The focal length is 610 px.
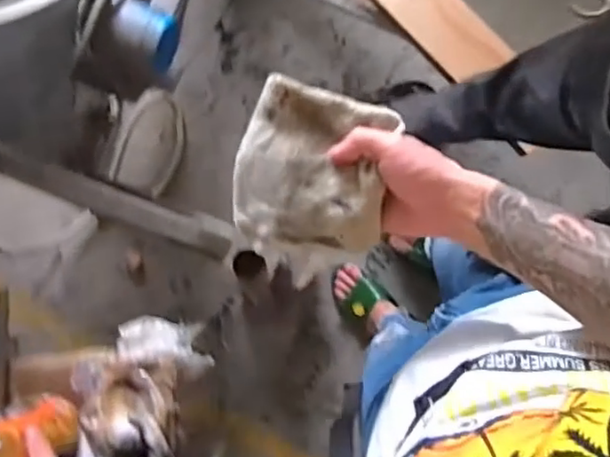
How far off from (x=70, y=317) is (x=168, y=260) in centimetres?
26.5

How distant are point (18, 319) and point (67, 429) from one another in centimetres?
62.3

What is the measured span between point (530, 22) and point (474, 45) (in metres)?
0.357

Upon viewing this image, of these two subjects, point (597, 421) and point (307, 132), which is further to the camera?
point (307, 132)

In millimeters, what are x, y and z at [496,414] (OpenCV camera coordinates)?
(129, 127, 430)

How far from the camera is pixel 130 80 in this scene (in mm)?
1025

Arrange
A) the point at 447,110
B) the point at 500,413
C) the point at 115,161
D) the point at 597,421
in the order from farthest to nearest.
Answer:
the point at 115,161 → the point at 447,110 → the point at 500,413 → the point at 597,421

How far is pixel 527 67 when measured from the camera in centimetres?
88.6

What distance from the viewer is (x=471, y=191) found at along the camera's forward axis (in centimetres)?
47.2

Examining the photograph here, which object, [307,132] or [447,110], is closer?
[307,132]

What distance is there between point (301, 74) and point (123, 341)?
0.778 metres

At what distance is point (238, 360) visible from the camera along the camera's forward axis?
4.383ft

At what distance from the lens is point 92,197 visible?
3.266 feet

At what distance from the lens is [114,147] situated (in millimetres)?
1269

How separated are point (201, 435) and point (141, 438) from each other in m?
0.531

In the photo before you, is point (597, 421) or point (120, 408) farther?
point (120, 408)

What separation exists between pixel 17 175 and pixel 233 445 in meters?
0.761

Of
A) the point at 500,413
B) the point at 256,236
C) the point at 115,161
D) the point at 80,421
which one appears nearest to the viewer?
the point at 500,413

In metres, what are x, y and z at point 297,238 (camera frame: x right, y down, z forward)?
(-0.007, 0.008, 0.525)

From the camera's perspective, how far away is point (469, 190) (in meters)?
0.473

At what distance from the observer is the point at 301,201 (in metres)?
0.518

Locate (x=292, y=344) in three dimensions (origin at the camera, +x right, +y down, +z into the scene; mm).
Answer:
(-30, 259, 1371)

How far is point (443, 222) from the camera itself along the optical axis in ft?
1.588
